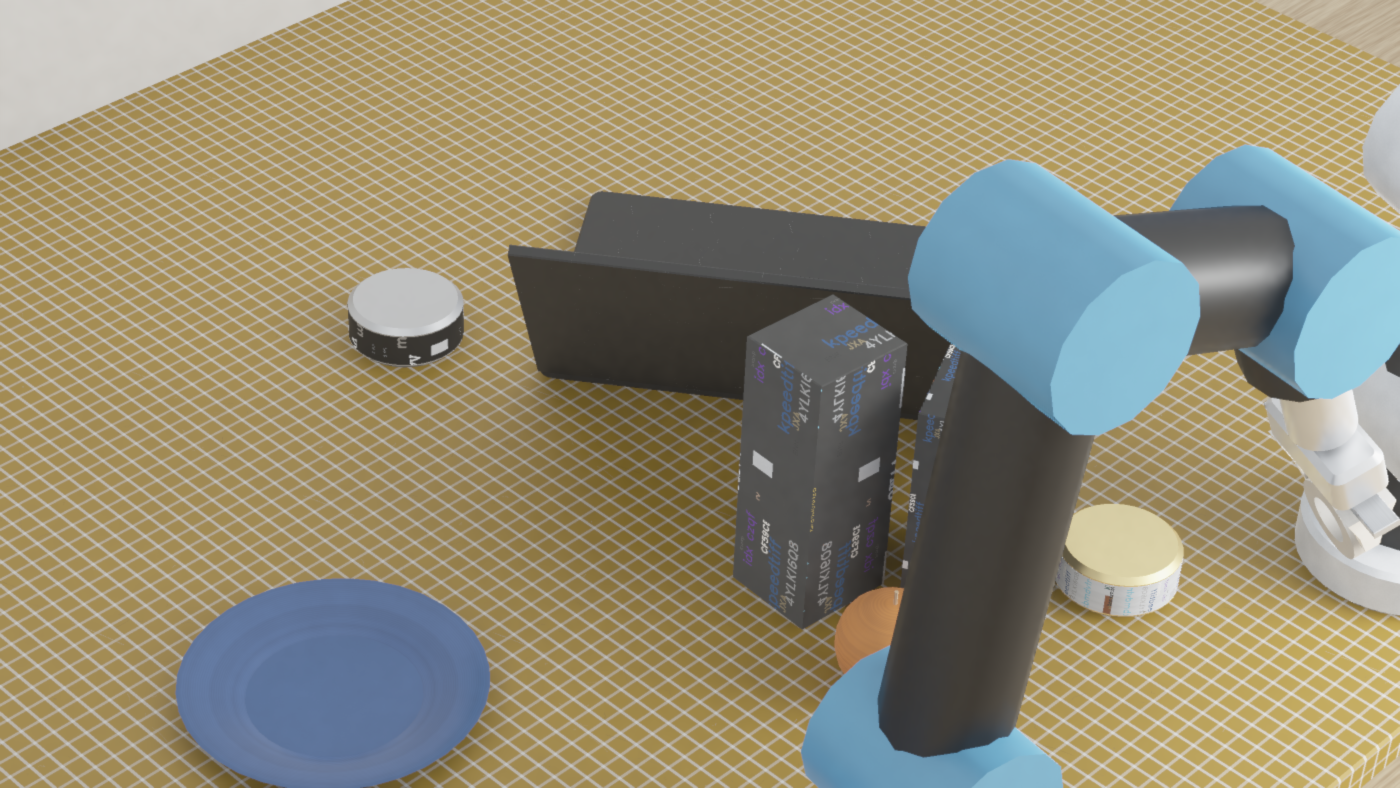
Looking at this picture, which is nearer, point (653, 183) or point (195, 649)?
point (195, 649)

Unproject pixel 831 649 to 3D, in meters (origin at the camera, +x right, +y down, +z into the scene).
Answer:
(0.086, 0.168, 1.967)

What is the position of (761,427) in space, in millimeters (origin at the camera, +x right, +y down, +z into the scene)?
(40, 22, 1926)

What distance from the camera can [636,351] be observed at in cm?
212.0

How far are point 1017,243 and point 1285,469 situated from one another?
67.9 centimetres

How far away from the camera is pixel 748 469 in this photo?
195.6cm

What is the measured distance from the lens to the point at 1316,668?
1.970 metres

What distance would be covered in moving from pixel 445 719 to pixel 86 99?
2.615 ft

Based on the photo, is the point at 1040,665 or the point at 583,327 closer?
the point at 1040,665

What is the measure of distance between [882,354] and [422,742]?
376 mm

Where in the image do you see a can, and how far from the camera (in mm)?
(405, 317), 2185 mm

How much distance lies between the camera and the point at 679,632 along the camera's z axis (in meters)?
1.974

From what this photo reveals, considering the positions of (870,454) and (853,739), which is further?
(870,454)

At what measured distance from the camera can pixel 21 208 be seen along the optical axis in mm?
2341

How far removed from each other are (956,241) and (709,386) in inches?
25.14

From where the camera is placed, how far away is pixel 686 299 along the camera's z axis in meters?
2.014

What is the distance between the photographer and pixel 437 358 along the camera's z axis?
7.204 ft

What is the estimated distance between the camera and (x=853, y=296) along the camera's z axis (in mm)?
1968
